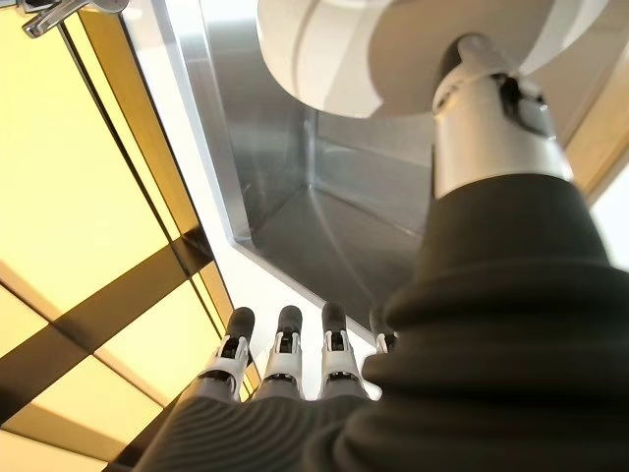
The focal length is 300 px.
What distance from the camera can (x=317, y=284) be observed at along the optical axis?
0.53 m

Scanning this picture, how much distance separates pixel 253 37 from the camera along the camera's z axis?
1.275ft

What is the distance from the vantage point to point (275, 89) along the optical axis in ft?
1.52

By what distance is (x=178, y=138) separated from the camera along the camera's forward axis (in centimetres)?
47.0

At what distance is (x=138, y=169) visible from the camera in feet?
1.69

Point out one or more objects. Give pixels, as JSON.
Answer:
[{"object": "round cream-white plate", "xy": [343, 55]}]
